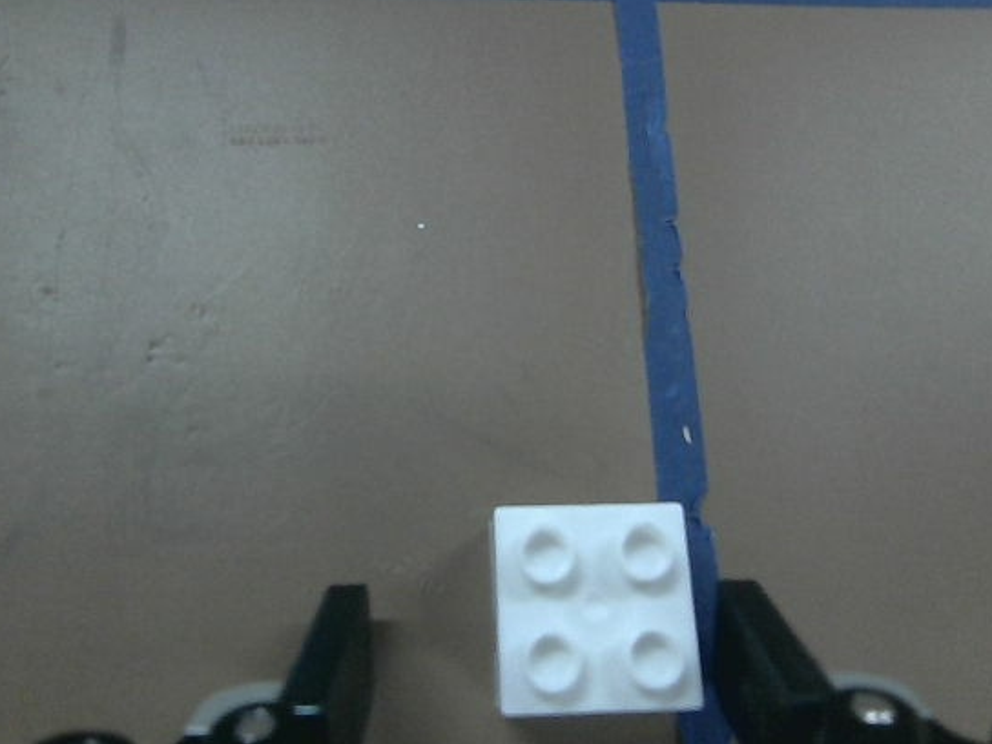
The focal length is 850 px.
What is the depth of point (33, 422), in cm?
16.3
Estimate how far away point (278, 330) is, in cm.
17.2
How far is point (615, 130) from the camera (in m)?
0.19
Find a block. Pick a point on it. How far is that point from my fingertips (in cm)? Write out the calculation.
Where the fingertips would meet: at (542, 626), depth ≈ 16.0 cm
Block: at (595, 608), depth ≈ 13.8 cm
Ahead = object depth − fingertip depth = 13.8 − 16.0 = -2.2 cm
Right of the fingertips ≈ 0.7 cm
Down from the fingertips ≈ -1.1 cm
Straight-line distance = √(ahead² + right² + down²) = √((-2.2)² + 0.7² + (-1.1)²) = 2.6 cm
